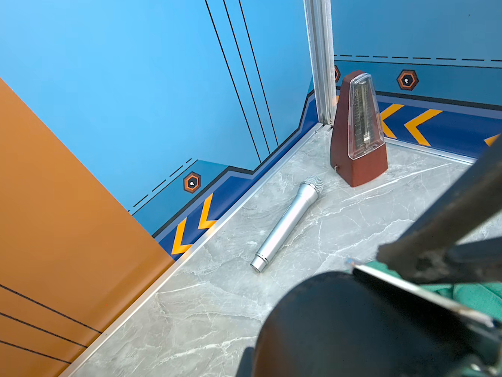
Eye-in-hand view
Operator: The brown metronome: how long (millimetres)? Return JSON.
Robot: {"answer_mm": 205}
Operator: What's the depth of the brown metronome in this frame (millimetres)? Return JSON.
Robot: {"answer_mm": 520}
